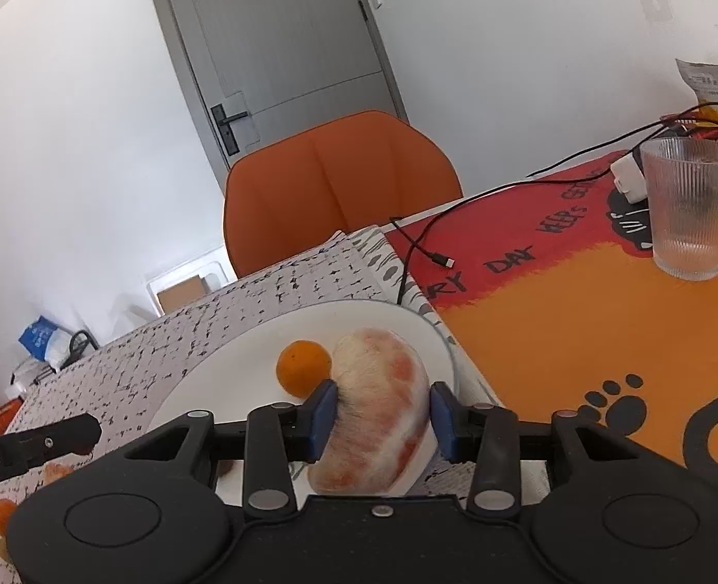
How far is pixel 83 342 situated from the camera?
1.596m

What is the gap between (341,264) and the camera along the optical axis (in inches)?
16.93

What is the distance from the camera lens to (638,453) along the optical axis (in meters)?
0.059

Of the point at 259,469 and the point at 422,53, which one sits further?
the point at 422,53

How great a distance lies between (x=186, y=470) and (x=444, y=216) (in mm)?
464

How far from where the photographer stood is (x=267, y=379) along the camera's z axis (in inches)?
10.71

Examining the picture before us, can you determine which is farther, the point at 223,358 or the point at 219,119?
the point at 219,119

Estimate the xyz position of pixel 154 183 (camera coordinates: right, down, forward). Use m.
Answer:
(-0.917, -0.483, 1.498)

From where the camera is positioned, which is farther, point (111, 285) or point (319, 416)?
point (111, 285)

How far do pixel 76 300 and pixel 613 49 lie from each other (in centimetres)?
225.0

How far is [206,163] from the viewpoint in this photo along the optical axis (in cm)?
152.3

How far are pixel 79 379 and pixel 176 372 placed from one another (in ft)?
0.818

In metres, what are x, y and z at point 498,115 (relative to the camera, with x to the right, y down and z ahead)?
(0.376, -0.488, 0.935)

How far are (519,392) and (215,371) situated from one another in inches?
8.39

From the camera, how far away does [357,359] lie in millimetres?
136

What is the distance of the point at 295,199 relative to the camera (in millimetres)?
742

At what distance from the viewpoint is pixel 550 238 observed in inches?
13.77
